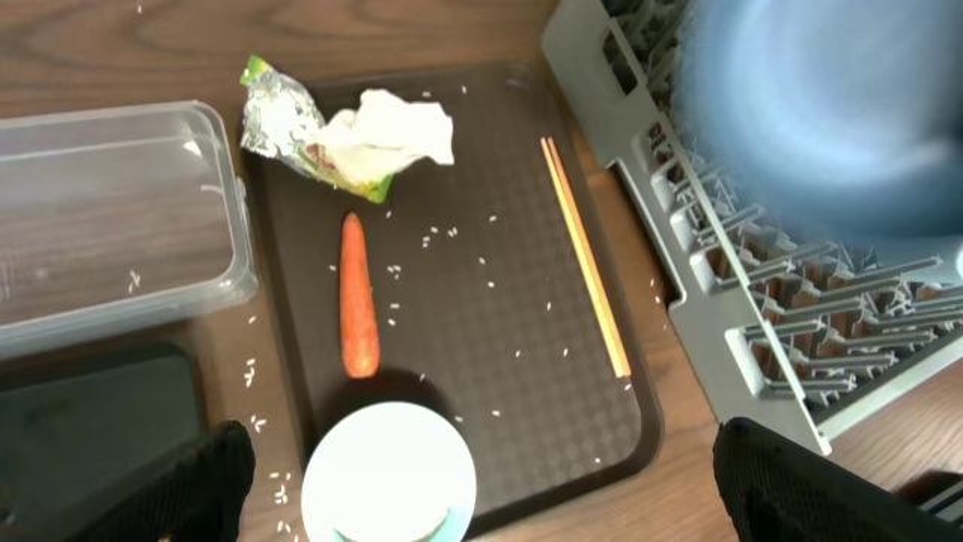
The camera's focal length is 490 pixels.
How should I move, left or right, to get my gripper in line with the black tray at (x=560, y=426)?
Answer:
right
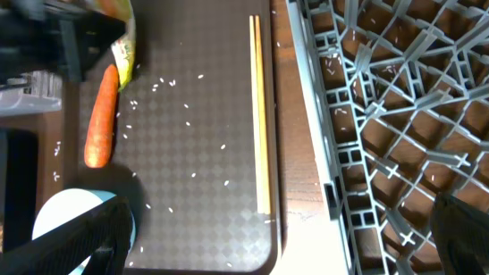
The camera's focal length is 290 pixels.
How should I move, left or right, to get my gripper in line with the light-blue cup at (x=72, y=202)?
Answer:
left
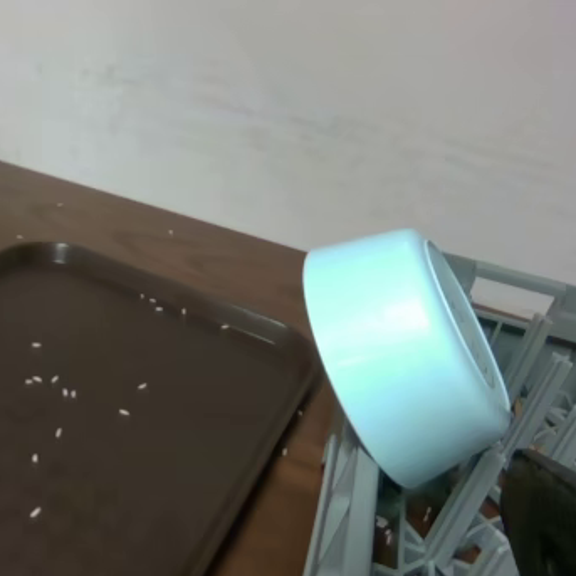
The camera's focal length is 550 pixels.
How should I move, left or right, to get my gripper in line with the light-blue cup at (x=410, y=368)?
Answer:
right
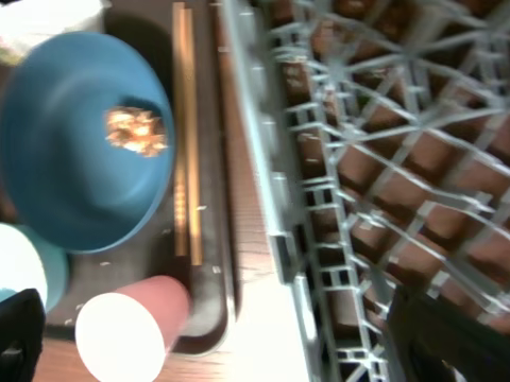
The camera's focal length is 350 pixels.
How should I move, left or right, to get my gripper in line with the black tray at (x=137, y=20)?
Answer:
left
